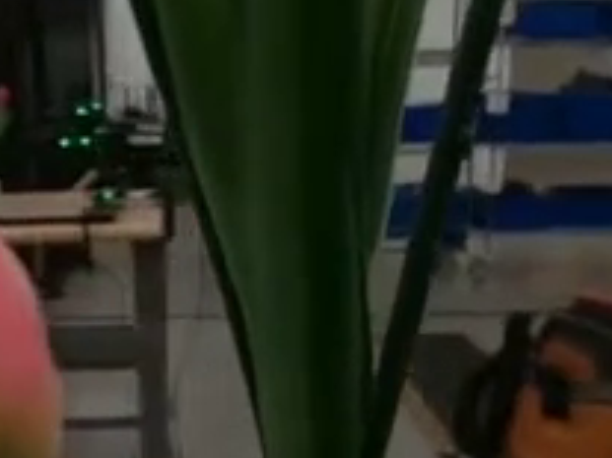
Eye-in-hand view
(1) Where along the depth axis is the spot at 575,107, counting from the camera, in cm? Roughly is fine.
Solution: 471 cm
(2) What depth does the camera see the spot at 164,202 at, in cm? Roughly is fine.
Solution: 254 cm
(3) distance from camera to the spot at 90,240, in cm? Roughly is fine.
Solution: 228 cm
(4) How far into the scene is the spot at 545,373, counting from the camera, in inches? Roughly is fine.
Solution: 101 in
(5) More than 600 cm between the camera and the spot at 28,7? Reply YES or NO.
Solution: NO
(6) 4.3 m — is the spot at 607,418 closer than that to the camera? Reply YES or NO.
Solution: YES
